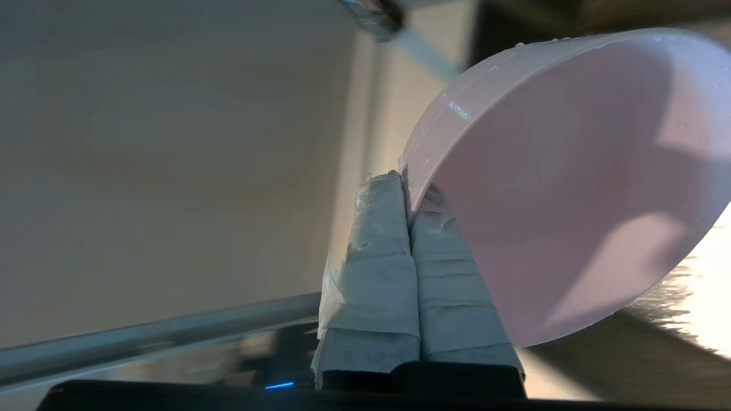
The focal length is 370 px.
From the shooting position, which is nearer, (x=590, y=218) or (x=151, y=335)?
(x=590, y=218)

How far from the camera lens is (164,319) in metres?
0.53

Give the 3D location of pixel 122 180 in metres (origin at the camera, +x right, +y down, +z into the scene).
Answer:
(-0.314, -0.033, 0.467)

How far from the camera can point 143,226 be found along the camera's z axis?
48.8 centimetres

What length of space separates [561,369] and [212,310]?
48.0 centimetres

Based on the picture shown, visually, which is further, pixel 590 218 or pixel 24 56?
pixel 24 56

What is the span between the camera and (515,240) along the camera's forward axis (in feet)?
0.65

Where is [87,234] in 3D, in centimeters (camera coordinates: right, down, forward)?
(-35.2, 3.6, 45.6)

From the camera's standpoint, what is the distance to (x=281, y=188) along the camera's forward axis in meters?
0.59

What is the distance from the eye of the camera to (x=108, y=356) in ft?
1.67

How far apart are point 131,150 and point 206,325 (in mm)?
279

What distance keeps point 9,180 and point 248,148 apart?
268 millimetres

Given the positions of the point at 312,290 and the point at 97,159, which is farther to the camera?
the point at 312,290

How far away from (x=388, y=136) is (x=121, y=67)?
36.1 centimetres

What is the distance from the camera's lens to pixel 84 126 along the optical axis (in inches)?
17.11

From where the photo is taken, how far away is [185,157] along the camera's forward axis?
19.73 inches

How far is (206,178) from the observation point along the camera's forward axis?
52.1 cm
